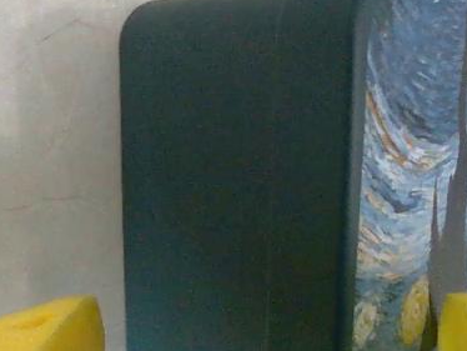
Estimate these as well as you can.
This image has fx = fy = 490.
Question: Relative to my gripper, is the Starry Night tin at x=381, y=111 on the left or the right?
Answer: right

